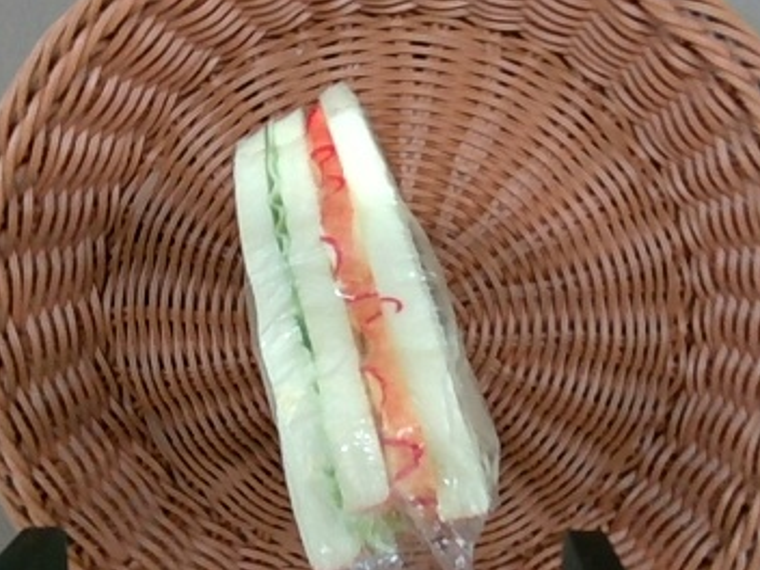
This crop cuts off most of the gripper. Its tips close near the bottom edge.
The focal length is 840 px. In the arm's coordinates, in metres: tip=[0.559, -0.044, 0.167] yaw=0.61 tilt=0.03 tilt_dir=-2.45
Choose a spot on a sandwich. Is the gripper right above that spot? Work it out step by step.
Sandwich: pixel (359, 353)
Where the gripper would land: (339, 451)
Error right in the picture ≈ 0.004 m
Error up in the picture ≈ 0.020 m
Picture right, in the arm's axes = (cos(yaw), sin(yaw)) = (cos(0.61), sin(0.61)) = (0.820, 0.573)
Picture up, in the arm's axes = (-sin(yaw), cos(yaw)) = (-0.573, 0.820)
Move = error right · picture right + error up · picture up = 0.004 · (0.820, 0.573) + 0.020 · (-0.573, 0.820) = (-0.008, 0.019) m
Goal = tip + move = (0.559, -0.044) + (-0.008, 0.019) = (0.551, -0.025) m
Length of the move = √((-0.008)² + 0.019²) = 0.021 m
Lined up (within 0.02 m)? 0.021 ≥ 0.02, so no
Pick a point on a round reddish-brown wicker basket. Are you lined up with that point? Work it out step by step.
Round reddish-brown wicker basket: pixel (659, 178)
Where the gripper would land: (339, 451)
Error right in the picture ≈ 0.110 m
Error up in the picture ≈ 0.061 m
Picture right, in the arm's axes = (cos(yaw), sin(yaw)) = (cos(0.61), sin(0.61)) = (0.820, 0.573)
Picture up, in the arm's axes = (-sin(yaw), cos(yaw)) = (-0.573, 0.820)
Move = error right · picture right + error up · picture up = 0.110 · (0.820, 0.573) + 0.061 · (-0.573, 0.820) = (0.055, 0.113) m
Goal = tip + move = (0.559, -0.044) + (0.055, 0.113) = (0.614, 0.069) m
Length of the move = √(0.055² + 0.113²) = 0.126 m
Lined up (within 0.02 m)? 0.126 ≥ 0.02, so no
